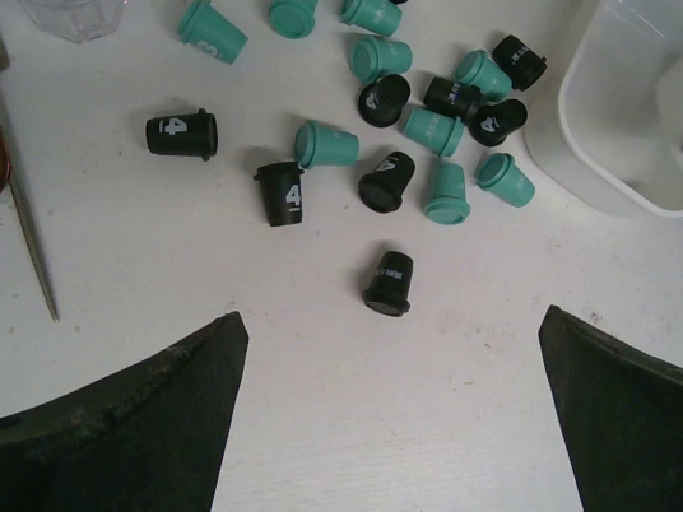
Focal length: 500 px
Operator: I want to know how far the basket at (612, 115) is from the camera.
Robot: ~19 inches
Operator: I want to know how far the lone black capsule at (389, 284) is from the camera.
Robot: ~14 inches
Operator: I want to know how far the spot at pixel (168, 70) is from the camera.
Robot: ~15 inches
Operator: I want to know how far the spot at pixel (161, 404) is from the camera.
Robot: ~4 inches
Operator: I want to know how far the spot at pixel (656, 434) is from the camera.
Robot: ~3 inches
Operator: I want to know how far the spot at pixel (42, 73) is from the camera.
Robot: ~14 inches
